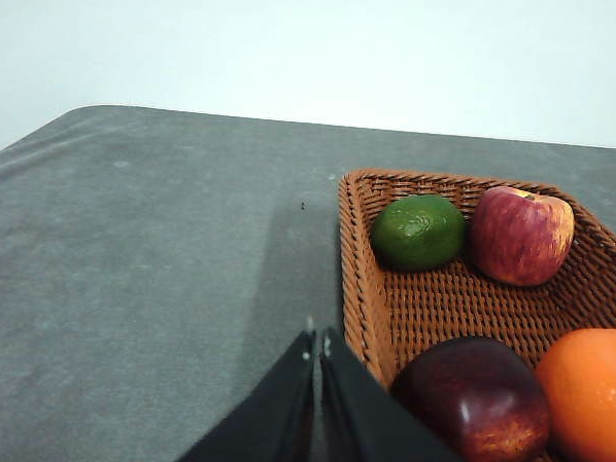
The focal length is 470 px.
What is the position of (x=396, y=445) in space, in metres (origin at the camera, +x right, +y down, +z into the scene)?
(0.014, 0.034, 0.074)

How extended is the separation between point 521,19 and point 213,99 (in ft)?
1.486

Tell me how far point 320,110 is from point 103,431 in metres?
0.568

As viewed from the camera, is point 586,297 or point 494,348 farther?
point 586,297

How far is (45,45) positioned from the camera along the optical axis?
2.247ft

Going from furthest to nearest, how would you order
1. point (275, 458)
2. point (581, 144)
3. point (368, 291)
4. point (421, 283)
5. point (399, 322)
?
point (581, 144), point (421, 283), point (399, 322), point (368, 291), point (275, 458)

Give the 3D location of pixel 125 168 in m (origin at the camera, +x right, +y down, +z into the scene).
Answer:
(-0.203, -0.070, 0.528)

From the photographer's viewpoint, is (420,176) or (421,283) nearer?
(421,283)

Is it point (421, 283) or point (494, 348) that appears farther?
point (421, 283)

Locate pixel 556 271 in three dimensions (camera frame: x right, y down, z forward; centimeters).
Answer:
(18.0, 2.9, 33.6)

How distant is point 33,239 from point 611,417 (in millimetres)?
408

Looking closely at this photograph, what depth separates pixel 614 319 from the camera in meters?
0.294

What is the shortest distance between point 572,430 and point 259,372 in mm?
165

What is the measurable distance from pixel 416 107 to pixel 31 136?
1.723ft

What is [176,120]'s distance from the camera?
0.693 meters

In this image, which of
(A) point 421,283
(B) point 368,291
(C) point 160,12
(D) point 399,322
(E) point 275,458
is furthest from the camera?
(C) point 160,12

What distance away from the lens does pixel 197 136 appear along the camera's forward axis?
2.098ft

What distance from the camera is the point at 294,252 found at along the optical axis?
0.399m

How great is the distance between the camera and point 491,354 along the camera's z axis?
207 millimetres

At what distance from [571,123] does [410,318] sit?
565mm

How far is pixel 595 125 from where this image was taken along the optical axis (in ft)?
2.335

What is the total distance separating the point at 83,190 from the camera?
471mm

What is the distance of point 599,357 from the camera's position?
0.707 ft
